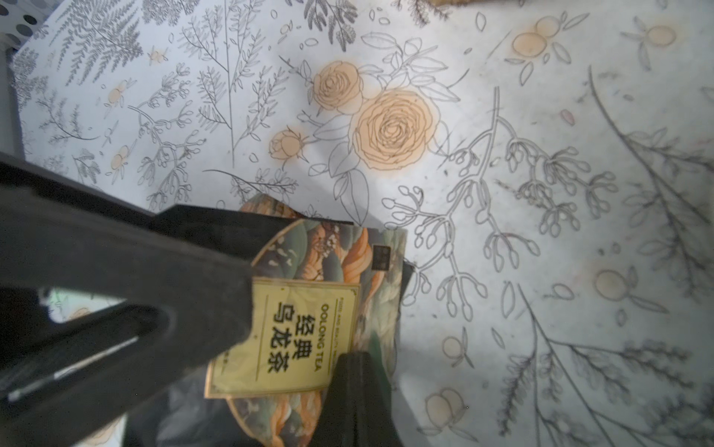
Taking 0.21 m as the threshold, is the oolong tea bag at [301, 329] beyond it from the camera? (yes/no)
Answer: no
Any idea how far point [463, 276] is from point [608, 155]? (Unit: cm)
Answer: 6.5 cm
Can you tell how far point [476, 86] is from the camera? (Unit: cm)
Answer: 10.9 cm
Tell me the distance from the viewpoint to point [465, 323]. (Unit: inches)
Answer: 3.6 in
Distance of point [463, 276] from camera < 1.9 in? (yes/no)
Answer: no
